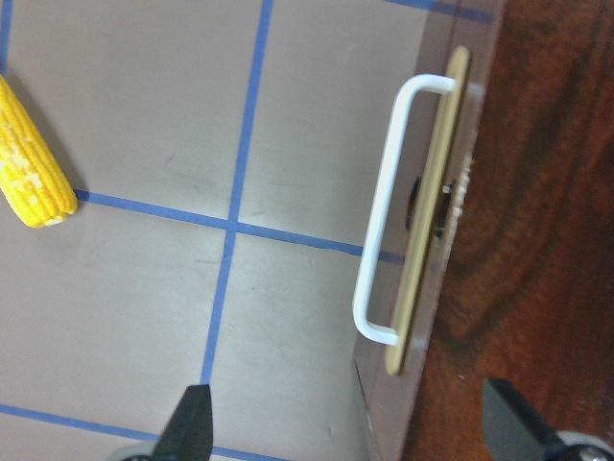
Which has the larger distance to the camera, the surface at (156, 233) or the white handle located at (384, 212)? surface at (156, 233)
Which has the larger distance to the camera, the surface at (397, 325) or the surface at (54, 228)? surface at (54, 228)
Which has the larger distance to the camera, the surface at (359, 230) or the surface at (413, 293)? surface at (359, 230)
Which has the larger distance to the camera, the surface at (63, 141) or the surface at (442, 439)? surface at (63, 141)
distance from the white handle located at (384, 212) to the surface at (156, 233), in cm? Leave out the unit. 24.9
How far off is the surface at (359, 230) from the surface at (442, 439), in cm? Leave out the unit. 22.9
